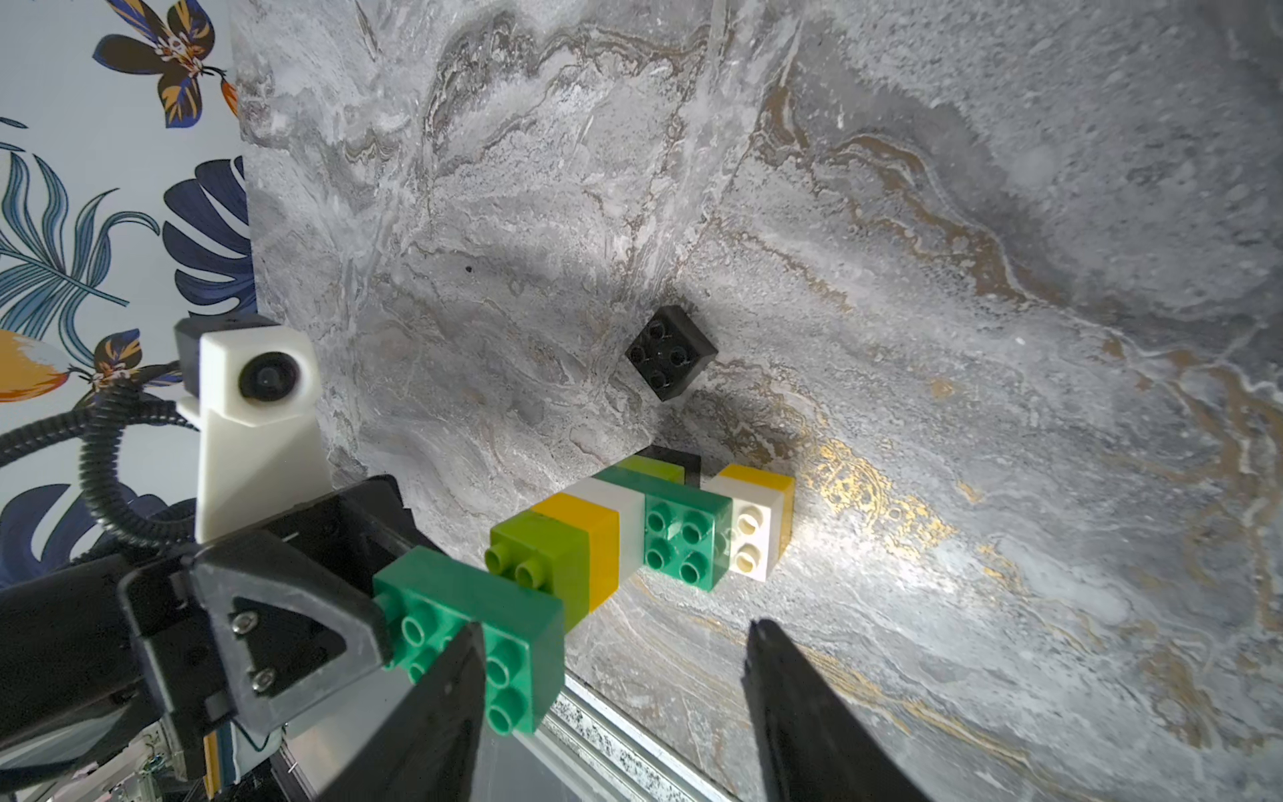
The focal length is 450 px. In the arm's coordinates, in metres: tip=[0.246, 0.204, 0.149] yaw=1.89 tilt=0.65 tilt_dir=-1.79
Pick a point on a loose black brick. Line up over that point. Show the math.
Loose black brick: pixel (670, 361)
Where the gripper would land: (783, 475)
Gap right in the picture ≈ -0.052 m
Gap up in the picture ≈ 0.046 m
Picture right, in the arm's axes = (cos(yaw), sin(yaw)) = (cos(1.89), sin(1.89)) = (-0.314, 0.949)
Picture up, in the arm's axes = (-sin(yaw), cos(yaw)) = (-0.949, -0.314)
Move = gap right * picture right + gap up * picture up = -0.052 * (-0.314, 0.949) + 0.046 * (-0.949, -0.314) = (-0.027, -0.064) m
Goal = tip + move = (0.246, 0.204) + (-0.027, -0.064) = (0.219, 0.140) m
Distance to move = sqrt((-0.027)^2 + (-0.064)^2) = 0.069 m
Lined up before the move (within 0.02 m)? 0.069 >= 0.02, so no
